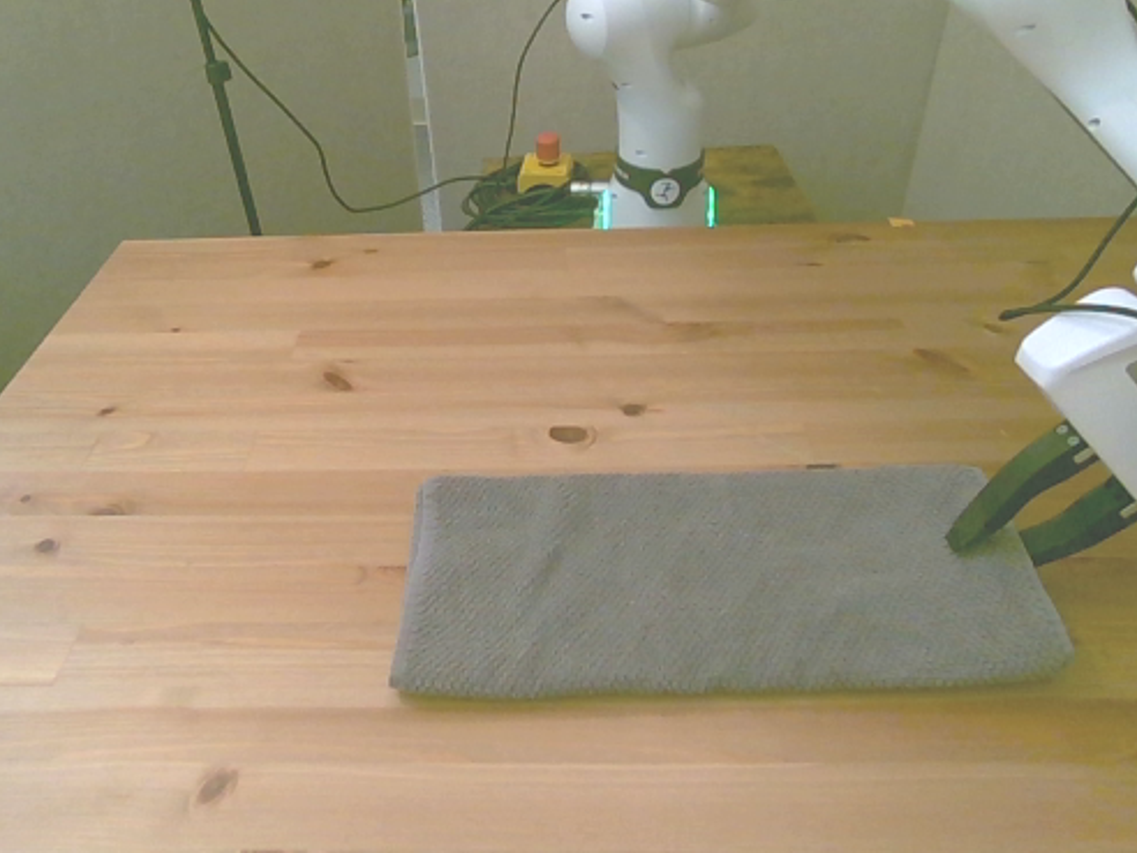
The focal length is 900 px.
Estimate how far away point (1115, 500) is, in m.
0.545
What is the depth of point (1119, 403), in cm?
50.0
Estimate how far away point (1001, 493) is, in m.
0.539
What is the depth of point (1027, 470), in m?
0.533
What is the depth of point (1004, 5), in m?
0.632
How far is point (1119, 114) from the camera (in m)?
0.647
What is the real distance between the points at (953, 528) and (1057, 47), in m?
0.355
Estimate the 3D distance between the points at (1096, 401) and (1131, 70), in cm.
29.0
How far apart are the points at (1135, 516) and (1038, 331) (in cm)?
13.6
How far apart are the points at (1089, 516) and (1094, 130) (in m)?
0.291
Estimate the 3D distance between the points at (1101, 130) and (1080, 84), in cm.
3.7
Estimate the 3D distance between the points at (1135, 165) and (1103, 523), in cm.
26.6
